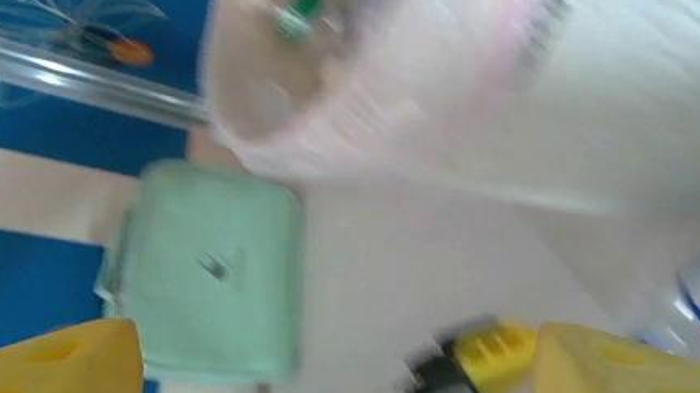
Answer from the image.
> Hooking the bin @ (593, 41) and towing it rightward across the picture would take it which way, away from the centre or toward the centre? Format: JSON
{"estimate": "away from the centre"}
> Which side edge, left or right, could the bin @ (593, 41) reach only after the longer sideways trip? Format: JSON
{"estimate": "left"}
